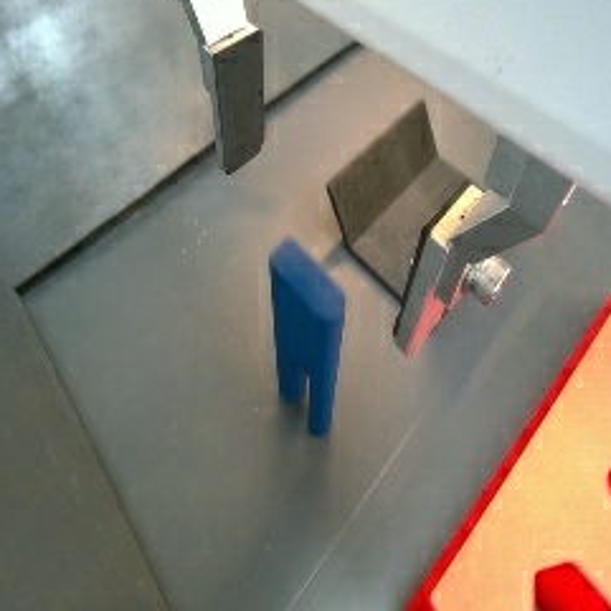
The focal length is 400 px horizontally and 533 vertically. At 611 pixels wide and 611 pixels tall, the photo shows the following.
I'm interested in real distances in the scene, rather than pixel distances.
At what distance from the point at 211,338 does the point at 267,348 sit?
40 mm

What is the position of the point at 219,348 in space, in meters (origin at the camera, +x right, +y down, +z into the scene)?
(-0.060, 0.023, 0.275)

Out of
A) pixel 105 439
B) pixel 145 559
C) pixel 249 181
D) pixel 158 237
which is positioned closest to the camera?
pixel 145 559

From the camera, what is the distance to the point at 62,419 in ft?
0.765

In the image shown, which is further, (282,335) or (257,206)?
(257,206)

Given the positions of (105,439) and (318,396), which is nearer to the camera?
(318,396)

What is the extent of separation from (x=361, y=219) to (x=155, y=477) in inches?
7.94

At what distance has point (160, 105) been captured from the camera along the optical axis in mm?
333

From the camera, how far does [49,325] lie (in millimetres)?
280

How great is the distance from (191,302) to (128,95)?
0.475 feet

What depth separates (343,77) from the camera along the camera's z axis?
1.392 ft

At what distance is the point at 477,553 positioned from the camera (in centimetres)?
17.5

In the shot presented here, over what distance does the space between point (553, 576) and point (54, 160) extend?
0.366 m

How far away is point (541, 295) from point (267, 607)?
25.2cm

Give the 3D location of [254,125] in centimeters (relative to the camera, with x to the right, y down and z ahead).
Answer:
(-1.7, -4.5, 13.3)

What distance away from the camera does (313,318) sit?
6.84 inches

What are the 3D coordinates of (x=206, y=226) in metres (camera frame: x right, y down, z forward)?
(-0.082, -0.049, 0.325)

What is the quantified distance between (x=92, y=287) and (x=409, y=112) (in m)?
0.276

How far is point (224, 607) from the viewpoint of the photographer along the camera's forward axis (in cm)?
20.6

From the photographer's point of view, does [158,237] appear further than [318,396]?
Yes

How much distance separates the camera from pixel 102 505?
0.697 feet

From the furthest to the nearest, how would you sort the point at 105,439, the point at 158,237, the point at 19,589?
1. the point at 158,237
2. the point at 105,439
3. the point at 19,589

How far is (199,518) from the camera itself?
8.89 inches
